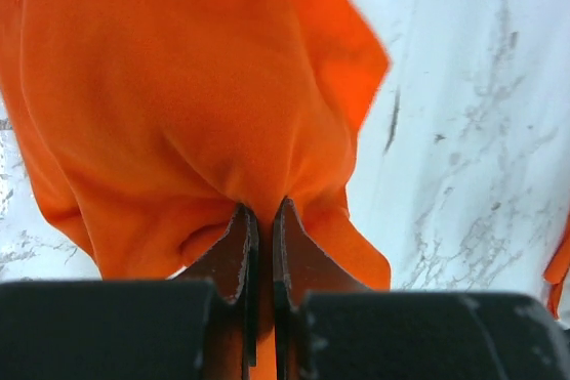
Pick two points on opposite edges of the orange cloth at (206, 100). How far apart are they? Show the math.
Actual size: about 20.3 cm
Edges: (5, 100), (371, 100)
Size in the image = 371 - 5 = 366 px
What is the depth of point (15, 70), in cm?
17.4
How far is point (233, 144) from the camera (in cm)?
13.6
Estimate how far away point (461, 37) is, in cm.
29.9
